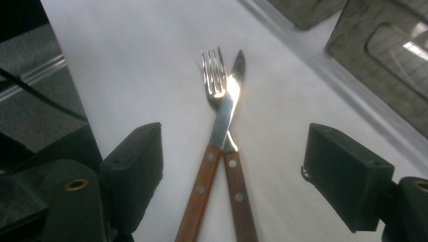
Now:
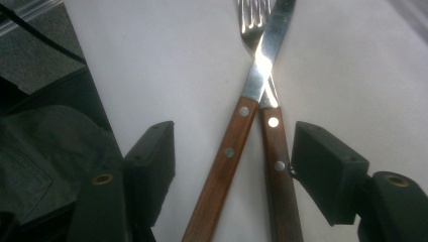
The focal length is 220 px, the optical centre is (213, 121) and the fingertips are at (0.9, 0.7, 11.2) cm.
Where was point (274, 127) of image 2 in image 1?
[233, 167]
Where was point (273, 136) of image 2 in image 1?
[233, 174]
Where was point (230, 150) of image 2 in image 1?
[201, 188]
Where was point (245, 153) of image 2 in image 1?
[214, 189]
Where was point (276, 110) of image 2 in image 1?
[234, 154]
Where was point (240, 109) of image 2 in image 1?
[208, 155]
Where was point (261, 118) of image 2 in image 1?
[224, 161]
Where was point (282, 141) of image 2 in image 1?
[240, 178]
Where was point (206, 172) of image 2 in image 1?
[184, 207]
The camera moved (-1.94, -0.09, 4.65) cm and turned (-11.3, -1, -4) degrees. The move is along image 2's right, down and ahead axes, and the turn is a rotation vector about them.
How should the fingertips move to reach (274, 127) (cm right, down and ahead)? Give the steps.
In image 1: (233, 167)
Lens distortion: small
With the camera's turn undone = (233, 167) rotated by (11.3, 1, 4) degrees = (235, 124)
Parallax in x = 235 − 274 = -39 px
Pixels from centre = 235 − 213 = 22 px
Depth = (focal length × move right − pixels from centre × move ahead) / parallax = (220 × (-1.94) − 22 × 4.65) / (-39) = (-426.8 − 102.3) / (-39) = -529.1 / (-39) = 13.6 cm
Right of the camera = (x − centre x) × depth / focal length = (274 − 213) × 13.6 / 220 = 3.8 cm
Down from the camera = (y − centre y) × depth / focal length = (127 − 121) × 13.6 / 220 = 0.4 cm
From the fingertips = (right, down, depth) − fingertips = (3.8, 0.4, 13.6) − (0.9, 0.7, 11.2) = (2.9, -0.3, 2.4) cm
Is that point where the fingertips would close? no
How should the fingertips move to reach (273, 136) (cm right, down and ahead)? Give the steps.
In image 1: (233, 174)
Lens distortion: small
With the camera's turn undone = (233, 174) rotated by (11.3, 1, 4) degrees = (234, 131)
Parallax in x = 234 − 273 = -39 px
Pixels from centre = 234 − 213 = 21 px
Depth = (focal length × move right − pixels from centre × move ahead) / parallax = (220 × (-1.94) − 21 × 4.65) / (-39) = (-426.8 − 97.65) / (-39) = -524.45 / (-39) = 13.4 cm
Right of the camera = (x − centre x) × depth / focal length = (273 − 213) × 13.4 / 220 = 3.7 cm
Down from the camera = (y − centre y) × depth / focal length = (136 − 121) × 13.4 / 220 = 0.9 cm
From the fingertips = (right, down, depth) − fingertips = (3.7, 0.9, 13.4) − (0.9, 0.7, 11.2) = (2.8, 0.2, 2.2) cm
Is that point where the fingertips would close? no
